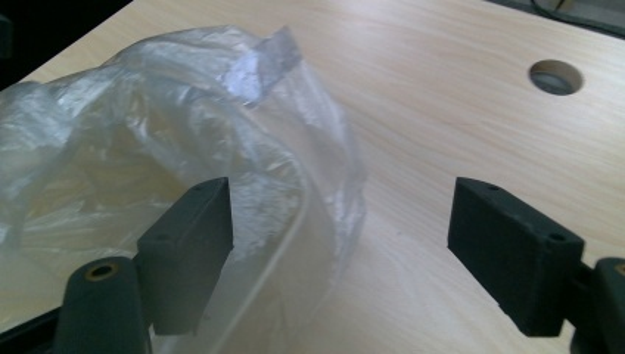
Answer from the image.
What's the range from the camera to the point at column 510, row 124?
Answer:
0.31 metres
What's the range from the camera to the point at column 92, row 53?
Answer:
0.43 metres
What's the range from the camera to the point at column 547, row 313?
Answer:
0.07 metres
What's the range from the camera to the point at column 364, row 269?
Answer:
0.26 metres
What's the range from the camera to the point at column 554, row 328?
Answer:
0.07 metres
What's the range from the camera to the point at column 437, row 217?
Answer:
0.27 metres
